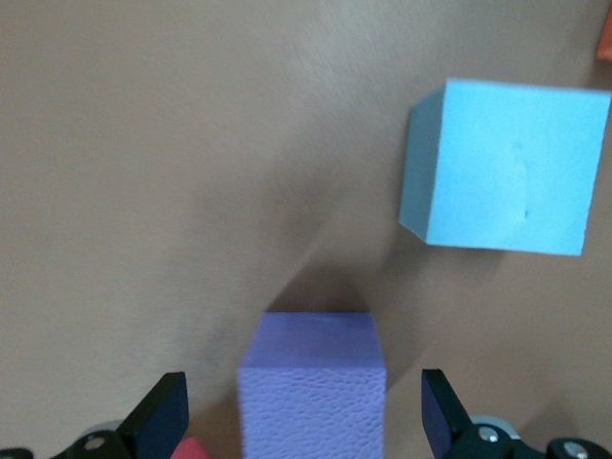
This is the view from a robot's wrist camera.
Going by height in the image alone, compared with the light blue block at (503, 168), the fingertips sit lower.
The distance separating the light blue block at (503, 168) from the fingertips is 11 cm.
